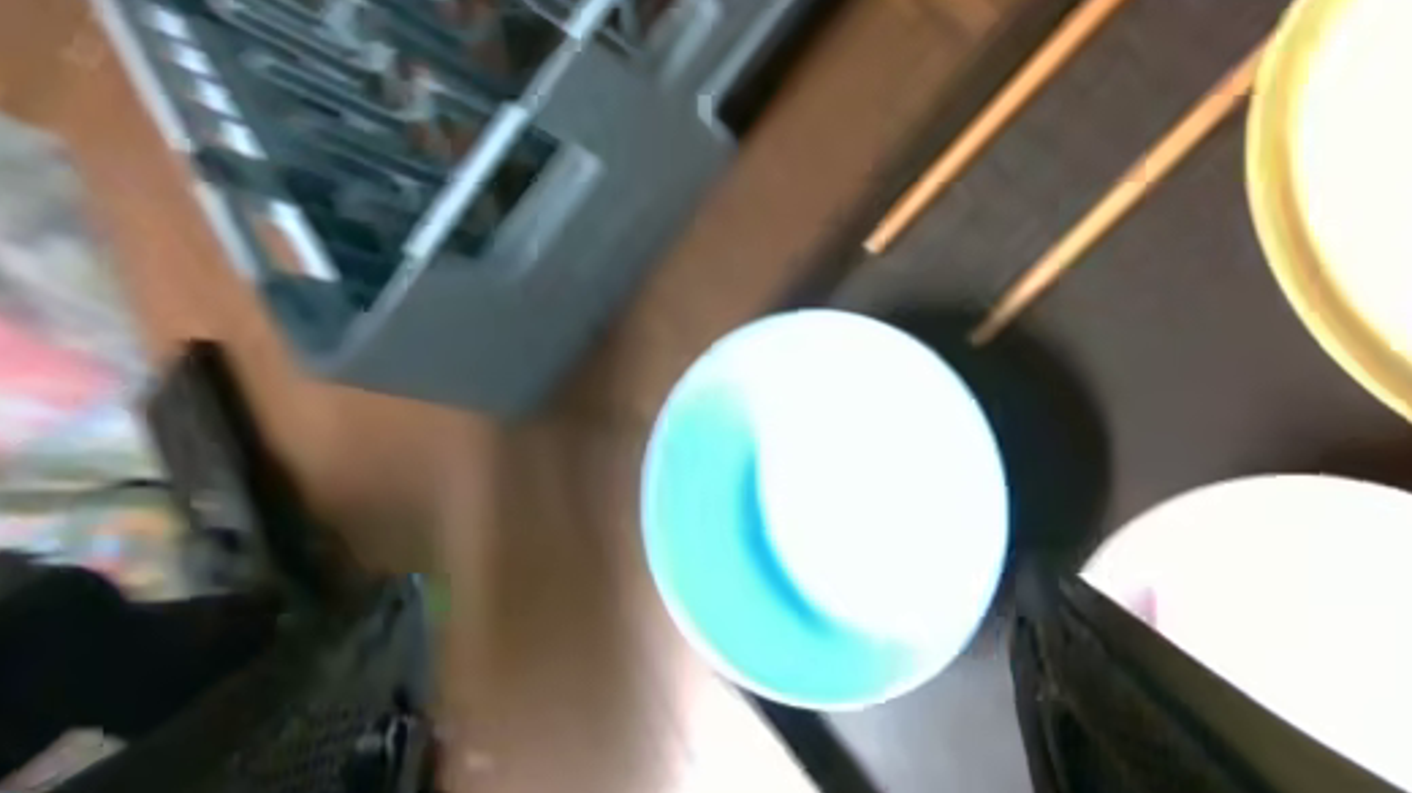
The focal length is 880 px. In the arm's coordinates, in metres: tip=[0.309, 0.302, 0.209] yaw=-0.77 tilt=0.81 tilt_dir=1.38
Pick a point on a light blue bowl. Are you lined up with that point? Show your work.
Light blue bowl: pixel (826, 501)
Spot straight below the gripper: (1047, 567)
Offset right in the image ≈ -0.072 m
Offset up in the image ≈ 0.021 m
Image right, in the arm's axes = (cos(yaw), sin(yaw)) = (cos(-0.77), sin(-0.77)) = (0.718, -0.696)
Image up, in the arm's axes = (-sin(yaw), cos(yaw)) = (0.696, 0.718)
Move = offset right * image right + offset up * image up = -0.072 * (0.718, -0.696) + 0.021 * (0.696, 0.718) = (-0.037, 0.065) m
Target = tip + move = (0.309, 0.302) + (-0.037, 0.065) = (0.272, 0.367) m
Length of the move = sqrt((-0.037)^2 + 0.065^2) = 0.075 m
Lined up (within 0.02 m)? 0.075 >= 0.02, so no
